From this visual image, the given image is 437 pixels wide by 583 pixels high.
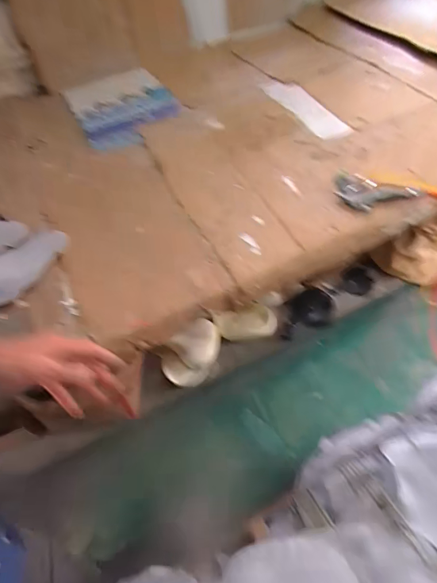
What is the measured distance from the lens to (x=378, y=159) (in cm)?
112.7

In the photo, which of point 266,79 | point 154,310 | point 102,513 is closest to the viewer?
point 154,310

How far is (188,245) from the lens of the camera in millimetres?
936

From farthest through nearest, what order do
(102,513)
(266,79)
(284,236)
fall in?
(266,79) > (102,513) > (284,236)

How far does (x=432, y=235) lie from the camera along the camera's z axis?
1.43 metres

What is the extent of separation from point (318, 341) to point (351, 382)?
0.21 meters

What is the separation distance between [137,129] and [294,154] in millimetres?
570

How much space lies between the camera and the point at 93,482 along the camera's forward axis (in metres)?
1.22

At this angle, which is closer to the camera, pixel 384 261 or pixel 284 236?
pixel 284 236

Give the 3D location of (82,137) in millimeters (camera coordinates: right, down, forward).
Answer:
(-465, -527, 1213)

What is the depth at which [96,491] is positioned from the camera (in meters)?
1.21

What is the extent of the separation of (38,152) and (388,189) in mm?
1137

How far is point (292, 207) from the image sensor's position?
1032 millimetres

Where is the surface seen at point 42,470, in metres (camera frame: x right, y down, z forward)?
(-0.599, 0.611, 1.211)

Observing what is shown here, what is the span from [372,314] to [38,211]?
131.6cm

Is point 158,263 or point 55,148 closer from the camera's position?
point 158,263

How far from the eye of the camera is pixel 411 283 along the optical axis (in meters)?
1.55

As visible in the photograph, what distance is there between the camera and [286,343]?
1.45 metres

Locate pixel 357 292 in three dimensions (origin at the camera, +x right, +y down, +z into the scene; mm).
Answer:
(606, 4, 1542)

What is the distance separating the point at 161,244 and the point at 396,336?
1061mm

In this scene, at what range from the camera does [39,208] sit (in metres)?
1.06

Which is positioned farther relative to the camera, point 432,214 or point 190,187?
point 190,187

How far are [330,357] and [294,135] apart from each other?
0.90m
